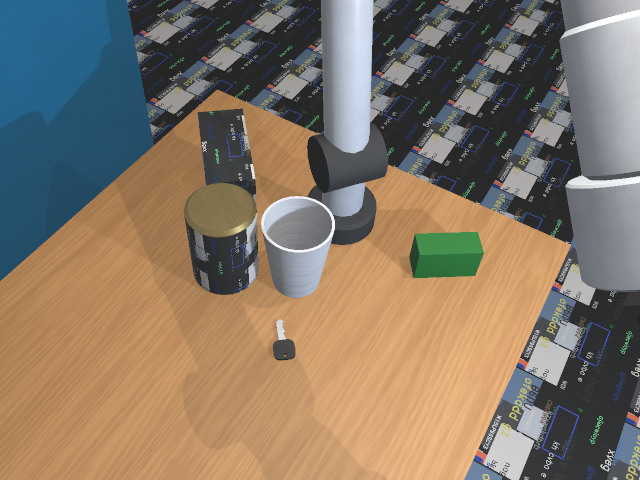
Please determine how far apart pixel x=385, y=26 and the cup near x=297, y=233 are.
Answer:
Around 158.5 centimeters, point to point.
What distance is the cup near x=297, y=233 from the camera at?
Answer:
The cup near x=297, y=233 sits about 75.8 centimeters away.
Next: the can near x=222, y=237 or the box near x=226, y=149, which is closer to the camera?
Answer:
The can, by the look of it.
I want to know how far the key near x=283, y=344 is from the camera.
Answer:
It's about 71.6 centimeters away.
